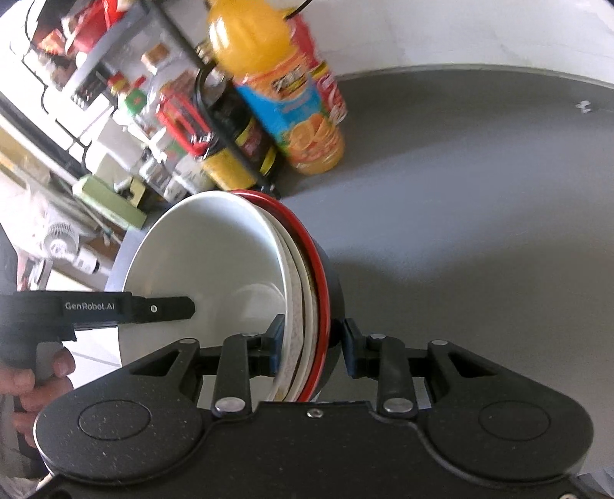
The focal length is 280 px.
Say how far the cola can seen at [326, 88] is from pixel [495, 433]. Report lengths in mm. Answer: 435 mm.
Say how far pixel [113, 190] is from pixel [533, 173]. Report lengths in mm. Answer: 727 mm.
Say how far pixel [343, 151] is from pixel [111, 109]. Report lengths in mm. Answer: 662 mm.
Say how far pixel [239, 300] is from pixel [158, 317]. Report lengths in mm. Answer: 62 mm.
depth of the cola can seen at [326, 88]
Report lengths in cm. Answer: 37.6 cm.
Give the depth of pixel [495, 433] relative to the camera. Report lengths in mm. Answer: 40 mm.
